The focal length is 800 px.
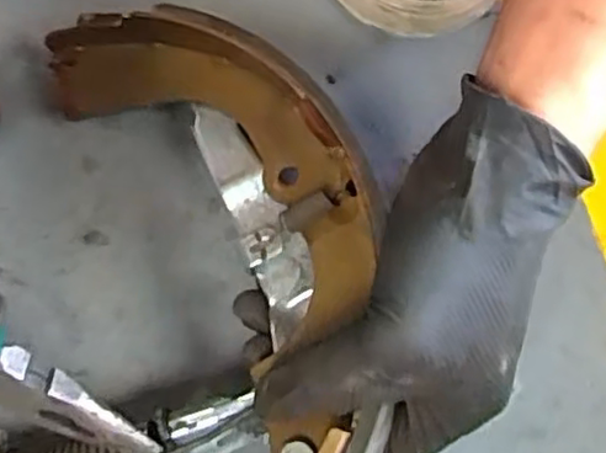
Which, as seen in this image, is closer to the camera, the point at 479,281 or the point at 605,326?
the point at 479,281

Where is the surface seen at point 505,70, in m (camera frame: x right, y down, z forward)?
(0.071, -0.055, 0.275)

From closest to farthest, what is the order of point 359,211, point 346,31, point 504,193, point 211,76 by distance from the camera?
point 504,193 < point 359,211 < point 211,76 < point 346,31

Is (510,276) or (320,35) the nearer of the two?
(510,276)

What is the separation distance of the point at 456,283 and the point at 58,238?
20.3 centimetres

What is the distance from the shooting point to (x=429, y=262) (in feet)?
0.85

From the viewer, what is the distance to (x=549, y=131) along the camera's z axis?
25.5cm

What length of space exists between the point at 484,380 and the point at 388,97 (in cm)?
15.8

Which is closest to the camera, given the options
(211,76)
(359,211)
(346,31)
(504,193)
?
(504,193)

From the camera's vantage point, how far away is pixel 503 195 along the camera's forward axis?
258mm

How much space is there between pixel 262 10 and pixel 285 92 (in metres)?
0.08

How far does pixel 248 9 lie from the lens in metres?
0.41

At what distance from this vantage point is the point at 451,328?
0.26 meters

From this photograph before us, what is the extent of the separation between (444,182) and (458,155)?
0.01 metres

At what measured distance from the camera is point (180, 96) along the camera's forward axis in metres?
0.36

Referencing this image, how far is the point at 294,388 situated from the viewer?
0.28 meters

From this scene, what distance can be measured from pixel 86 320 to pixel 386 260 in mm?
157

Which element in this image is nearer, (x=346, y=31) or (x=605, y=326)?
(x=605, y=326)

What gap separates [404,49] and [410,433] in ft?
0.61

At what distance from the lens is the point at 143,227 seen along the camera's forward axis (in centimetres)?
37.9

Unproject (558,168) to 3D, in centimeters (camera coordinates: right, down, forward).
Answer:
(8.4, -1.9, 25.8)

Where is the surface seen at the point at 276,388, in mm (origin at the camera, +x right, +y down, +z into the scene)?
(-9, 56, 281)

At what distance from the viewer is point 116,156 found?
1.278 feet
